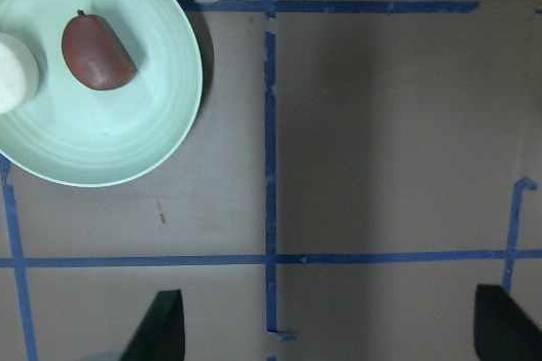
Q: offset fingertips→the buns at (0, 72), gripper frame, all three axes
(Unit: metres)
A: left: 0.242, up: 0.078, forward: 0.224
